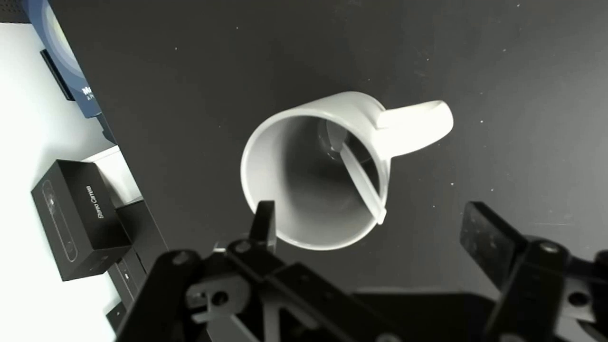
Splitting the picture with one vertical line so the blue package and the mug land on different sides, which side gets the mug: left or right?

right

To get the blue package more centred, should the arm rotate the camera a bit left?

yes

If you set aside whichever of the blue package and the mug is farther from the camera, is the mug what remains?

yes

